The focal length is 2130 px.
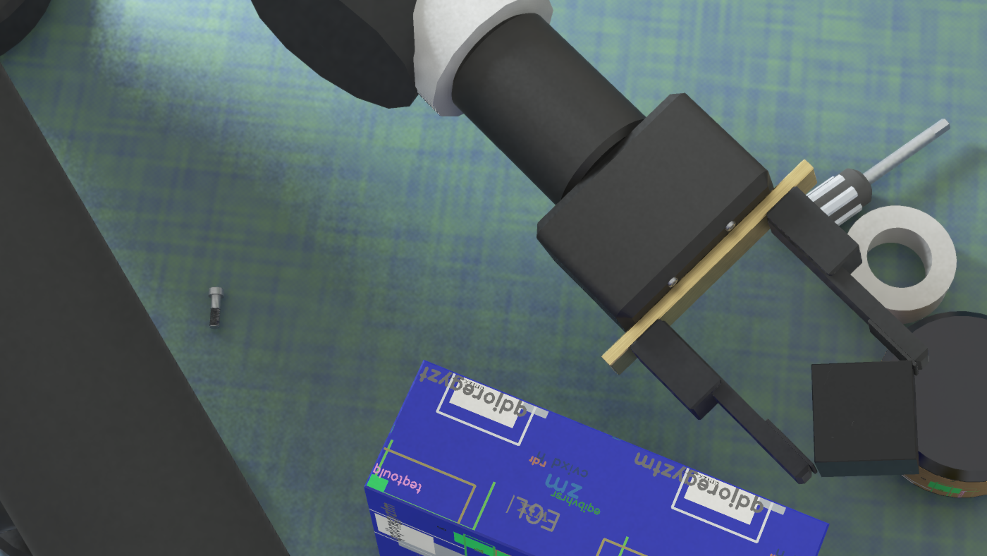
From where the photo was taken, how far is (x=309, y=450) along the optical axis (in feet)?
3.384

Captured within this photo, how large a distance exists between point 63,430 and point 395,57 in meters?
0.368

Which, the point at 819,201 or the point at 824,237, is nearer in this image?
the point at 824,237

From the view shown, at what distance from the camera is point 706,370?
2.925 ft

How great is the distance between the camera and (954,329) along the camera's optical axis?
1014 millimetres

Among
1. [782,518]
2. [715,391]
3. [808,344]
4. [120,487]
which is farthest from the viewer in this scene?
[808,344]

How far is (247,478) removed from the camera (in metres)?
1.027

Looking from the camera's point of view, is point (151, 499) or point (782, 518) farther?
point (782, 518)

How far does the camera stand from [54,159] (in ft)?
2.097

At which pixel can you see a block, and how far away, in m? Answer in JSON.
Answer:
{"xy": [865, 418], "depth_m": 0.866}

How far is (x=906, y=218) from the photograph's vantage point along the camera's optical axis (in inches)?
41.47

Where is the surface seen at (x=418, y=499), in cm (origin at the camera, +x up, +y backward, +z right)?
(-8.4, -81.5, -2.9)

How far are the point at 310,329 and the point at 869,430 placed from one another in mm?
311

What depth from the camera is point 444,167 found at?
1087mm

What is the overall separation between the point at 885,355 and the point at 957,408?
42 mm

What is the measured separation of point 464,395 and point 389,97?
0.203m

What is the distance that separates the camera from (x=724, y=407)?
2.941ft

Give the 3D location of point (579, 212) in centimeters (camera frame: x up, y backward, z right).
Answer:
(2.8, -90.8, 3.7)

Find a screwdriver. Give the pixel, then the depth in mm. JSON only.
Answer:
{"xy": [856, 185], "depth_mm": 1058}
